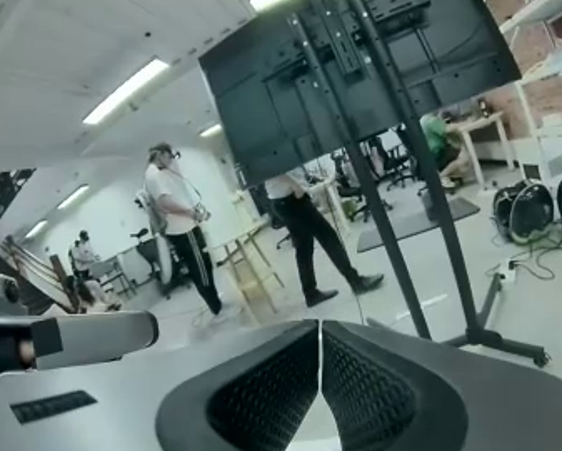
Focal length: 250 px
Is the separation between the surface at <477, 171> and the camera under 1 metre?
A: No
B: Yes
A

Please determine whether the surface at <332, 25> is closer to the camera than the surface at <275, 281>.
A: No
B: Yes
B

Compute the depth of the surface at <542, 211> in camera coordinates.
A: 1.01 metres
B: 1.53 metres
C: 0.44 metres
D: 0.66 metres
A

Camera distance of the surface at <197, 15>?
A: 2.06 metres
B: 4.44 metres
A

Camera distance of the surface at <437, 42>?
A: 0.62 metres
B: 0.96 metres
C: 2.30 metres
D: 1.49 metres
A

What distance separates the surface at <332, 25> from the surface at <542, 211>?
A: 1.04 metres
B: 1.52 metres
B

Estimate how far from the lens the surface at <519, 35> is.
A: 0.73 metres
B: 1.33 metres
B

What is the direct line distance between the surface at <477, 171> and the surface at <275, 281>?
A: 2.65 metres
B: 4.88 metres
C: 16.55 metres
D: 8.99 metres
A

